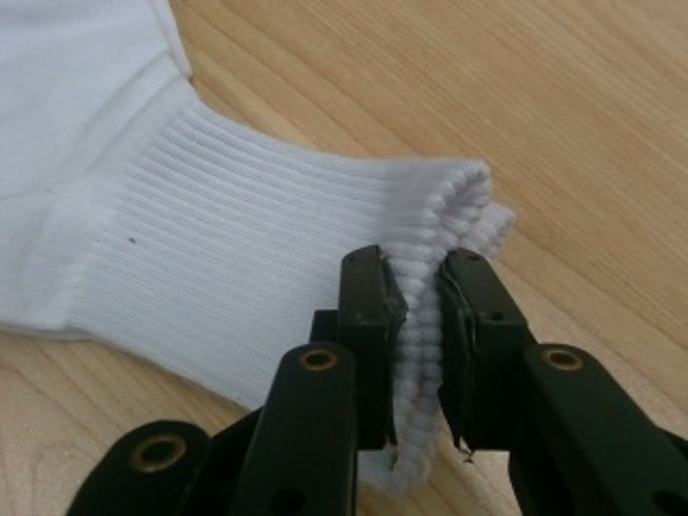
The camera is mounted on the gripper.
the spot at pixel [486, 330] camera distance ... 3in
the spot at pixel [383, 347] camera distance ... 3in
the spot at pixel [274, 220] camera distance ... 5in
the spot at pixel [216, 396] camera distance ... 4in
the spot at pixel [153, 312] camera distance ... 5in
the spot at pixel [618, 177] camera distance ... 5in
